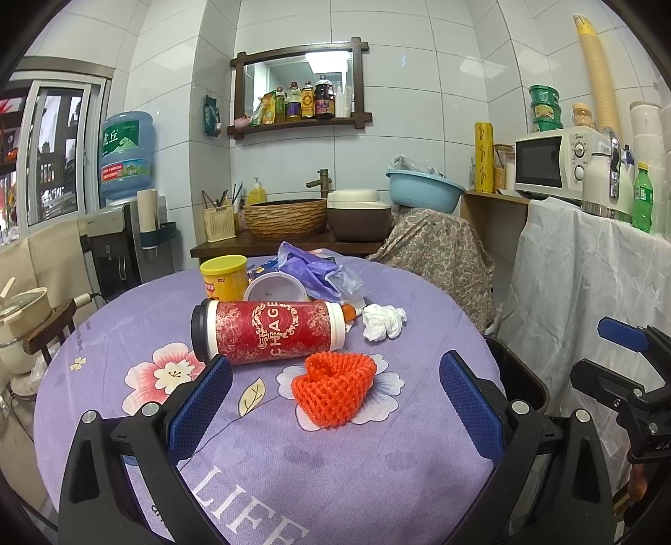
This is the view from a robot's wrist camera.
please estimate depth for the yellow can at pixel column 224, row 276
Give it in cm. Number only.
32
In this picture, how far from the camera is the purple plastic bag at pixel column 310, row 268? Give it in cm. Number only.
40
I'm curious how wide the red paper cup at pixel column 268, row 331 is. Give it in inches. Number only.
3
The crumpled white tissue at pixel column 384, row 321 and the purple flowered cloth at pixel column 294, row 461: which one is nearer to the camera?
purple flowered cloth
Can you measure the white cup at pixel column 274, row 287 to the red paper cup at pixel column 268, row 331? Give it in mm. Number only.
94
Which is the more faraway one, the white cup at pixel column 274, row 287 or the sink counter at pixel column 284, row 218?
sink counter
